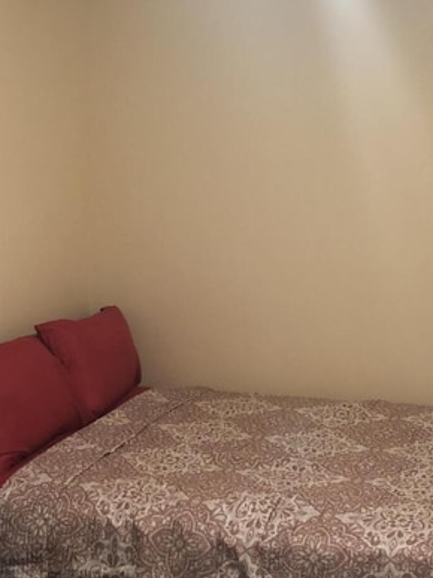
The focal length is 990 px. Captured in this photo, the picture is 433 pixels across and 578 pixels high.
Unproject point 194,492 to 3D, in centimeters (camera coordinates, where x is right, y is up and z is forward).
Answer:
(-6, -61, 309)

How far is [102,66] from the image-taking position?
4322mm

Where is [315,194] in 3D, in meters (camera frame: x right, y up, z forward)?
(0.41, 0.39, 4.11)

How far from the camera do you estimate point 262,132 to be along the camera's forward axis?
13.6 feet

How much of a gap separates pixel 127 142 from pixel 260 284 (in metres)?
0.86

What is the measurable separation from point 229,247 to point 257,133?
0.50 m

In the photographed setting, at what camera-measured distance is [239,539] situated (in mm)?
2857

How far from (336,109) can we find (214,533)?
6.19 feet

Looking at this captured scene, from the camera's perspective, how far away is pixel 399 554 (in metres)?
2.70

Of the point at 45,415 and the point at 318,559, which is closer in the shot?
the point at 318,559

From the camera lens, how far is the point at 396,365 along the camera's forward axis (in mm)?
4118

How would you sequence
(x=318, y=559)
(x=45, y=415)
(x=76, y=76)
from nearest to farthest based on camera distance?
(x=318, y=559), (x=45, y=415), (x=76, y=76)

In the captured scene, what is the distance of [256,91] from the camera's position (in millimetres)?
4129

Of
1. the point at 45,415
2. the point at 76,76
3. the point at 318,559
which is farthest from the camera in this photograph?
the point at 76,76

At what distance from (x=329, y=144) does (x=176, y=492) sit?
1.65m

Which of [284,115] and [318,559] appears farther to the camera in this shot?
[284,115]

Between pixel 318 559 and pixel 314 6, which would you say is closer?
pixel 318 559

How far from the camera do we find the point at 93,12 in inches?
169

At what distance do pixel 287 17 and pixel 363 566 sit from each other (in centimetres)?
229

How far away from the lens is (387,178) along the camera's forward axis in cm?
400

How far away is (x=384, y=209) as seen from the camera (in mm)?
4020

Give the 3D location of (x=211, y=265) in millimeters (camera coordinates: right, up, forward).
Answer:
(-21, 106, 4308)

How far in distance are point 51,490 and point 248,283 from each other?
4.81ft
